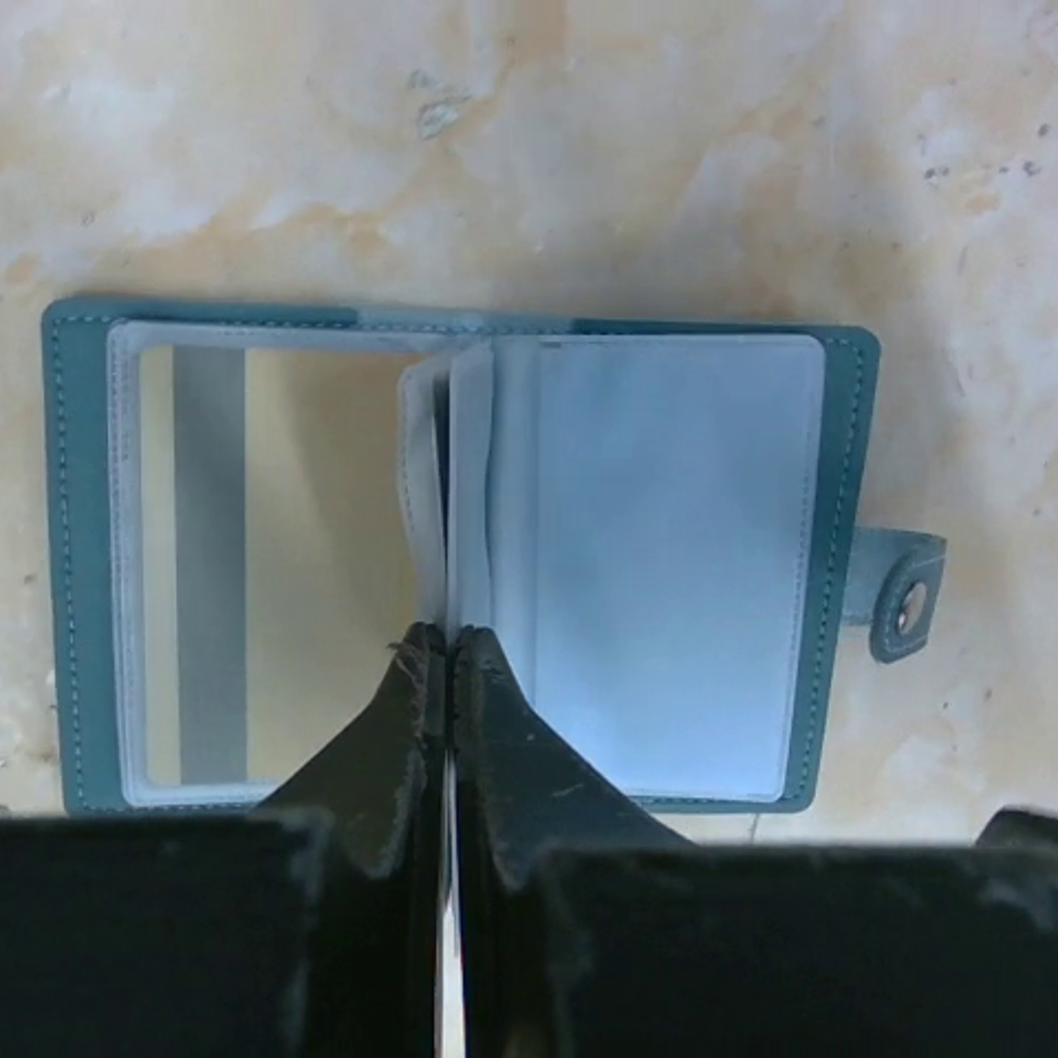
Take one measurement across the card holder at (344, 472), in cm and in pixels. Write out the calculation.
True size ≈ 18.7 cm
Opposite edges: (54, 555), (942, 552)
Apparent size = √((942 − 54)² + (555 − 552)²) = 888 px
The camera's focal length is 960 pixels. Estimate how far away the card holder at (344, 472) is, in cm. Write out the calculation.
Distance from the camera = focal length × true size / apparent size = 960 × 18.7 / 888 = 20.2 cm
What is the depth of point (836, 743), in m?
0.216
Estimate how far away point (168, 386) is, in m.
0.184
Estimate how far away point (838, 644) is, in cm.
21.1
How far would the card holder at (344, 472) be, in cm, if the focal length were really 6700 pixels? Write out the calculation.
Distance from the camera = focal length × true size / apparent size = 6700 × 18.7 / 888 = 141.1 cm
